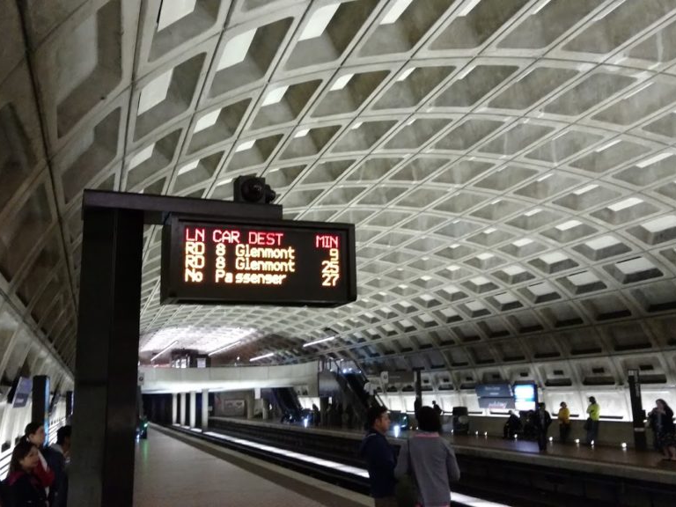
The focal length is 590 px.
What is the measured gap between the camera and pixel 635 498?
1331 cm

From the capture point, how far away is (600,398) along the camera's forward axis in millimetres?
27785

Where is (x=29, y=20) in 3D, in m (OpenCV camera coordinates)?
(-2.74, -2.07, 5.07)

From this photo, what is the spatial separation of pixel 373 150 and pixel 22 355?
1021cm

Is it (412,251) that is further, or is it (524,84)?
(412,251)

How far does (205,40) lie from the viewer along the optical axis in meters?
7.72

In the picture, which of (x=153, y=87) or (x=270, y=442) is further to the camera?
(x=270, y=442)

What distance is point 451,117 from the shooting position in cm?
1302

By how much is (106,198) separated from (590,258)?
69.1 feet

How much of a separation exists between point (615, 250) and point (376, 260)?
9163 mm

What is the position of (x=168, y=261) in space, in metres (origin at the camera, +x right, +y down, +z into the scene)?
(-1.59, 0.08, 5.40)

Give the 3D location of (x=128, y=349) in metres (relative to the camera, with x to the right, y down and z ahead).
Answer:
(-1.91, 0.87, 5.24)

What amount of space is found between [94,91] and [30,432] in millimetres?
4110

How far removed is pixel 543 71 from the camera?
12358mm

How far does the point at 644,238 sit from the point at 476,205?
643 cm

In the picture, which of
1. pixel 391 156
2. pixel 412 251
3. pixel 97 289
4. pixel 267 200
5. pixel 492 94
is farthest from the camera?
pixel 412 251

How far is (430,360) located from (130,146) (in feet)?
100

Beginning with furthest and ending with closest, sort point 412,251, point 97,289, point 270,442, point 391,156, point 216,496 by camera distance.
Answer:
point 270,442, point 412,251, point 391,156, point 216,496, point 97,289

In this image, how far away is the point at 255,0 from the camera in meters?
7.75

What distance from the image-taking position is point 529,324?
2891 cm

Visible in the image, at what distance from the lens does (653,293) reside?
23166 mm

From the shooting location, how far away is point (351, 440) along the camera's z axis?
1085 inches

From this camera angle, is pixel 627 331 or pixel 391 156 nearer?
pixel 391 156
